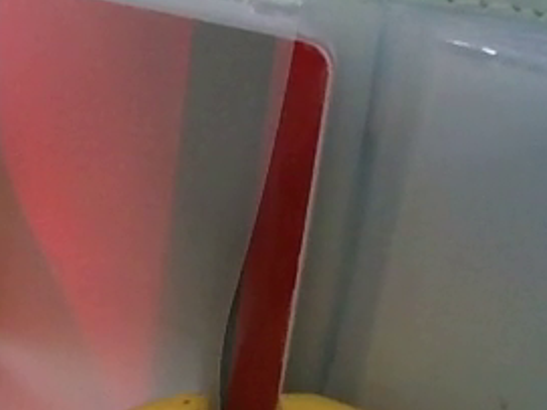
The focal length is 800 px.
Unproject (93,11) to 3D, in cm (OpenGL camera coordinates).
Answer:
(-2.3, 2.5, -9.9)

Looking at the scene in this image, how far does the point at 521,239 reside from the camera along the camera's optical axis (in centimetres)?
8.0

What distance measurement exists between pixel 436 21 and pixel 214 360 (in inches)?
1.94

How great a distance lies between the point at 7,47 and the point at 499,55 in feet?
0.219

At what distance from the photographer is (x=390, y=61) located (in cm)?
8.3

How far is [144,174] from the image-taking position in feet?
0.329

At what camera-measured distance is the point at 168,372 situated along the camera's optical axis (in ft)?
0.343

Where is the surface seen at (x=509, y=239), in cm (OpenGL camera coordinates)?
(2.3, -0.3, -8.1)

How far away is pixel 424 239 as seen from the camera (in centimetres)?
8.5

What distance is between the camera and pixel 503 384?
0.277 ft

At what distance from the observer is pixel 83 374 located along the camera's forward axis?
112 millimetres

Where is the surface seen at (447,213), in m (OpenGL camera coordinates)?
(0.018, -0.001, -0.083)

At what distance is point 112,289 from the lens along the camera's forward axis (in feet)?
0.349

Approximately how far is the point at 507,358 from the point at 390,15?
0.122 ft

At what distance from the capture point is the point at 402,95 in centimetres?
8.3
